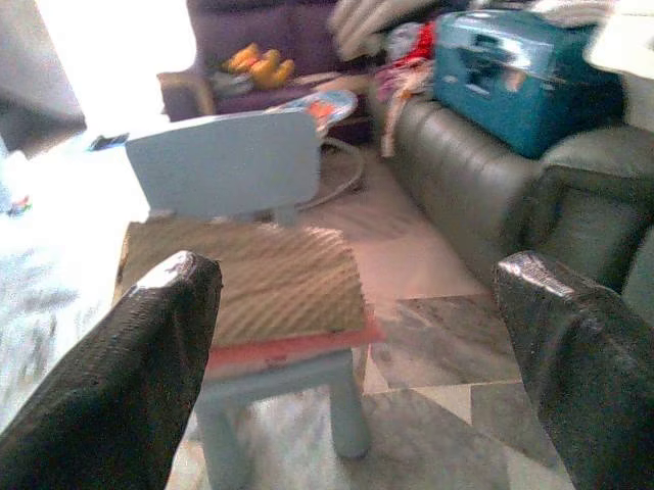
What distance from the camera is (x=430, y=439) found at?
91.1cm

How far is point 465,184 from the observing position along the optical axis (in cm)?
112.9

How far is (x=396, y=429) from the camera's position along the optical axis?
3.067 ft

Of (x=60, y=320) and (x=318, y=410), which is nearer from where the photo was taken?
(x=318, y=410)

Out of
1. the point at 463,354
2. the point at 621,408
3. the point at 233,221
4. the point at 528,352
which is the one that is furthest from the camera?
the point at 463,354

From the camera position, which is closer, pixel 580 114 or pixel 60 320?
pixel 580 114

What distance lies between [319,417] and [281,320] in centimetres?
39.7

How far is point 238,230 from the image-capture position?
2.727 ft

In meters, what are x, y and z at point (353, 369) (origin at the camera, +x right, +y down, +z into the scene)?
(0.044, 0.233, 0.759)

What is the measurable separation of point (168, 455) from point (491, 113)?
3.904 ft

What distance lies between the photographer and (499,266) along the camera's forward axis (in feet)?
0.329

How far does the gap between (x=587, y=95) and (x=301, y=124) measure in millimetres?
595

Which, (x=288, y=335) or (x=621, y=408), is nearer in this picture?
(x=621, y=408)

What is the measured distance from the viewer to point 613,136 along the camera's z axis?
799 millimetres

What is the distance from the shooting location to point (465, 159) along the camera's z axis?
44.59 inches

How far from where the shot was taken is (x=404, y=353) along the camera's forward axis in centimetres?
110.6

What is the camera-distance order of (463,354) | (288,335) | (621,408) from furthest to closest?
(463,354), (288,335), (621,408)

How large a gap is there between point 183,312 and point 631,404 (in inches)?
2.91

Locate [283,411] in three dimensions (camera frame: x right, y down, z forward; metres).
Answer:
(-0.107, 0.403, 0.982)

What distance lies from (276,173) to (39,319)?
40.12 inches

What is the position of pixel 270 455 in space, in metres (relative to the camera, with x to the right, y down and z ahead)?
(-0.127, 0.465, 0.900)

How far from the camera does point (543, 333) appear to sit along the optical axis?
81mm

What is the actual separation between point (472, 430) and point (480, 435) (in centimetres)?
1.9
